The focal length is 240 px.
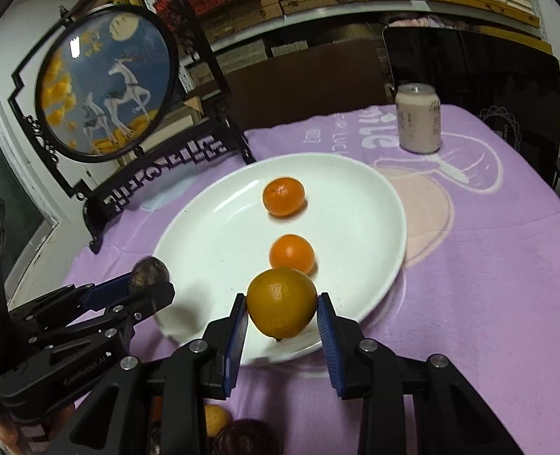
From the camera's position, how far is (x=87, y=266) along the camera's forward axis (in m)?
0.37

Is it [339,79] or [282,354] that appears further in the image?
[339,79]

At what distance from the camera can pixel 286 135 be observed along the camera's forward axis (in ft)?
1.48

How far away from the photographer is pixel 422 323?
0.14 m

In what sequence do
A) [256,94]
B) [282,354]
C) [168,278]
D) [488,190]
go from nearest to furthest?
[282,354] → [168,278] → [488,190] → [256,94]

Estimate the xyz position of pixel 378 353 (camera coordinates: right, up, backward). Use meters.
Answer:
(0.033, -0.042, -0.068)

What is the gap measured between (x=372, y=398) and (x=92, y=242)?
547 millimetres

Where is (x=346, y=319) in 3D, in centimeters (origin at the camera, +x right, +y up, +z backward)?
(2.7, -3.8, -9.2)

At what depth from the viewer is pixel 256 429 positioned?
4.30 inches

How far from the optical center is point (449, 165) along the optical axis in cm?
24.5

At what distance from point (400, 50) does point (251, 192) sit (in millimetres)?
2730

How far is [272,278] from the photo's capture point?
11.3cm

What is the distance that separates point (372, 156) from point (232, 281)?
0.25 metres

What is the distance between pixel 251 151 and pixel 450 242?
1.201ft

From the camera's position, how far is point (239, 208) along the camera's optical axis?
0.30m

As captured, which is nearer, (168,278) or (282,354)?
(282,354)

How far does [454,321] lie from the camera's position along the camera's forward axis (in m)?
0.13

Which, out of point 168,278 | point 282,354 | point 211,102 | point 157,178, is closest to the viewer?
point 282,354

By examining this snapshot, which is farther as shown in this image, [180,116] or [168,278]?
[180,116]

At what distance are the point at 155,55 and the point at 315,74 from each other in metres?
0.75

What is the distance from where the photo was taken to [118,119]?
1.093 feet

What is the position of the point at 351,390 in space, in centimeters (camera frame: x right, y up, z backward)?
(2.2, -5.0, -5.9)

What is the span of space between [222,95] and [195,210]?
22.3 cm
